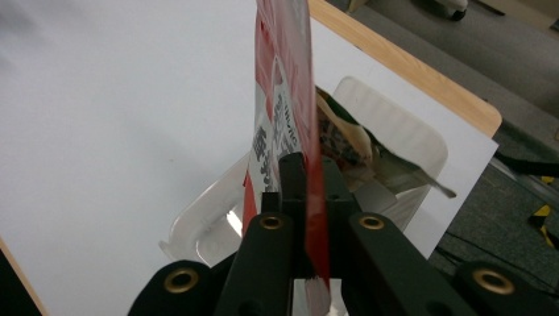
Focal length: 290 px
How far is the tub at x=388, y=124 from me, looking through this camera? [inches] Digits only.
11.6
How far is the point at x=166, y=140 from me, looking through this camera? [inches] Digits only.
13.2
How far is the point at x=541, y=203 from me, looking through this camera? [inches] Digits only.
42.3
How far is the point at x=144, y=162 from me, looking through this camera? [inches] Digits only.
12.5
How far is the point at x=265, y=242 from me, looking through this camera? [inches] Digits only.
2.6
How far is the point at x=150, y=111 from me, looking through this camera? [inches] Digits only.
13.9
